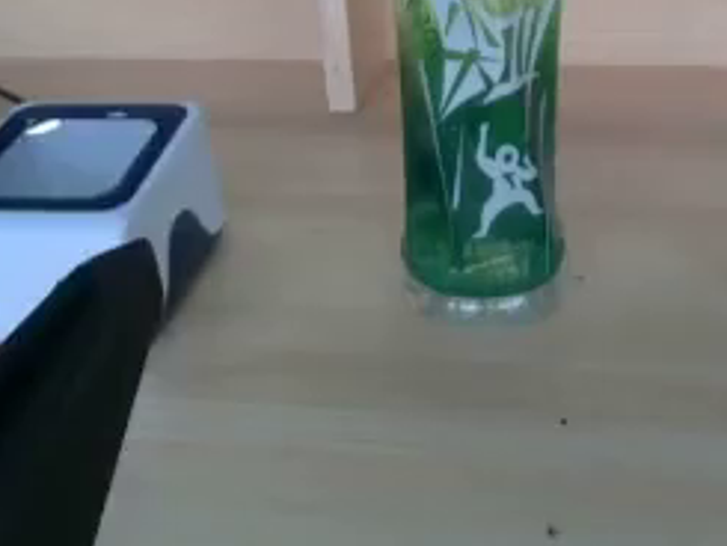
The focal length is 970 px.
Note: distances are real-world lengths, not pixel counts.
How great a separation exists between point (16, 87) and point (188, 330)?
370mm

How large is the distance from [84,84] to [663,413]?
51.7 cm

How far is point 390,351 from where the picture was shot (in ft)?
1.433

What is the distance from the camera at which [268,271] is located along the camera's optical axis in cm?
49.1

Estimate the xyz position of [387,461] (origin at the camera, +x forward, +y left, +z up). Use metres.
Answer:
(0.381, -0.010, -0.075)

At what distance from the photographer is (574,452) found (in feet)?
1.220

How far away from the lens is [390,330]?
449 mm

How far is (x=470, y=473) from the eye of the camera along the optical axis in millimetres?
370

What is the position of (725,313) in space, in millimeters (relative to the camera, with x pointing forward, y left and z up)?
(425, -165, -18)

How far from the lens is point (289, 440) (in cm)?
39.6

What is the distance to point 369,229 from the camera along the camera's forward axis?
0.516 meters

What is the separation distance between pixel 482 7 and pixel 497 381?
15.9 centimetres

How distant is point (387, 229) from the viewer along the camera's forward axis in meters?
0.513

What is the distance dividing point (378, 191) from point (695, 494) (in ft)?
0.875

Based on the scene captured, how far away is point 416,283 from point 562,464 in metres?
0.097

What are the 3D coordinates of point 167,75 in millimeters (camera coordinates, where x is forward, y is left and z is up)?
(736, 141, 144)

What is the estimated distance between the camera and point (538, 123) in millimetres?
365
